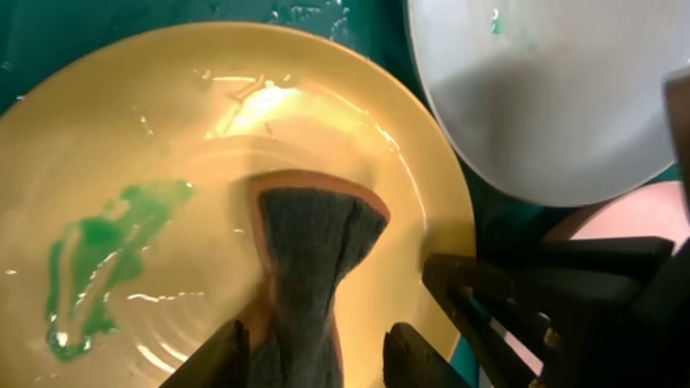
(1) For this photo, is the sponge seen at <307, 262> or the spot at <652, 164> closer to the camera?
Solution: the sponge seen at <307, 262>
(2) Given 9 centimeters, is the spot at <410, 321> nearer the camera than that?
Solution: no
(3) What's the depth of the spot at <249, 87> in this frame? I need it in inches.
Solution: 5.9 inches
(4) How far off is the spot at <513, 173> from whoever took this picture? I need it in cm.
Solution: 19.4 centimeters
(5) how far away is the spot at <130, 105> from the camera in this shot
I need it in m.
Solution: 0.135 meters
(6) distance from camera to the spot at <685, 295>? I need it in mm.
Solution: 122 millimeters
